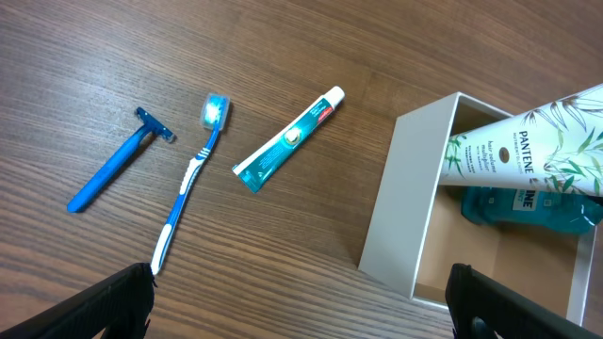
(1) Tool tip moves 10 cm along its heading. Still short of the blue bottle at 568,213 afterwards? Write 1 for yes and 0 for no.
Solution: 1
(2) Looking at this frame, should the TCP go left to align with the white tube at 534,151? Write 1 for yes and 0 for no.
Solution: 0
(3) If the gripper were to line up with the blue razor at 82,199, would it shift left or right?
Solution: Left
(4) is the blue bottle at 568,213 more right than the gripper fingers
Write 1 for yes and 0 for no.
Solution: 1
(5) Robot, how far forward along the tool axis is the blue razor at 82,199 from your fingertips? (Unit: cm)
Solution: 16.3 cm
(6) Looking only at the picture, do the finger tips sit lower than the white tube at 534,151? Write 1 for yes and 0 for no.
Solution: 1
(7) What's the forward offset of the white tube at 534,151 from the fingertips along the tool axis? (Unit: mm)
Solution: 118 mm
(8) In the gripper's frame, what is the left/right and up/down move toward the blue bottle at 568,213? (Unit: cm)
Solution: Right: 23.0 cm and down: 7.6 cm
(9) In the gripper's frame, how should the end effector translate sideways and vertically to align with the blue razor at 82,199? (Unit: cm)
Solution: Left: 19.8 cm and down: 7.1 cm
